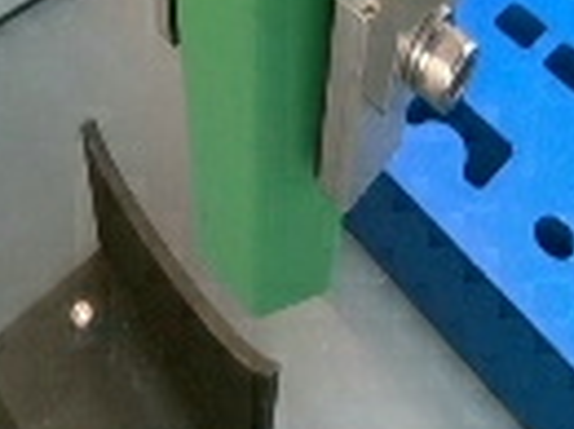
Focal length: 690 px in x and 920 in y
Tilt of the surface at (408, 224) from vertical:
0 degrees
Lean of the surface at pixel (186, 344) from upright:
3 degrees
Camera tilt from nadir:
38 degrees
